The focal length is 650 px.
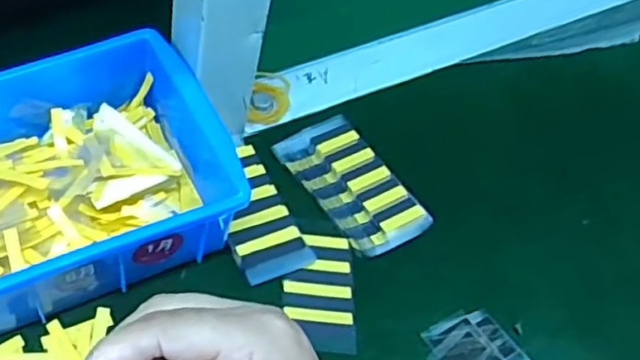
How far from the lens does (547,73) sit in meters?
0.562

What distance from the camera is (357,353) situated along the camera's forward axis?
14.57 inches

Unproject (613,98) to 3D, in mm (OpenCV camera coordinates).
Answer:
(215, -59, 549)

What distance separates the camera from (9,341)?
32.5 cm

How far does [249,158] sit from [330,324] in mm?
121

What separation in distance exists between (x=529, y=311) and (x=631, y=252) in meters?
0.090

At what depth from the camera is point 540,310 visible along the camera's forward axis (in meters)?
0.414

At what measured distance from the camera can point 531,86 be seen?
0.547m

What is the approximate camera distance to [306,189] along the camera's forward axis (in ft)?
1.400

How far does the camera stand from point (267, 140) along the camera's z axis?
17.45 inches

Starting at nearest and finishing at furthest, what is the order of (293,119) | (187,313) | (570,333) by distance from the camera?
(187,313) → (570,333) → (293,119)

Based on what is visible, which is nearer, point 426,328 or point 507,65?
point 426,328

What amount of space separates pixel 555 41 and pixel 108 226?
0.388 meters

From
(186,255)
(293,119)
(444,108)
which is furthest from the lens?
(444,108)

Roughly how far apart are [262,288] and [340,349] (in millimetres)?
56

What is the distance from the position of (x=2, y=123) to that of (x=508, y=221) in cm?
33.0

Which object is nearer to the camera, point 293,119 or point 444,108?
point 293,119

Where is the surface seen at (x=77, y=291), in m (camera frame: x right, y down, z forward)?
(-0.136, 0.062, 0.347)

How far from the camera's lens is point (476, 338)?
0.390 metres

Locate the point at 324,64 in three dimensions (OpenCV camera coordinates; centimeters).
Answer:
(0.0, -8.5, 50.5)

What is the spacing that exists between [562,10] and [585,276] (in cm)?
25.8

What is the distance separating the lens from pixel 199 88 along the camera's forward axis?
0.370 metres

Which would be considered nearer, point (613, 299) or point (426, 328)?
point (426, 328)
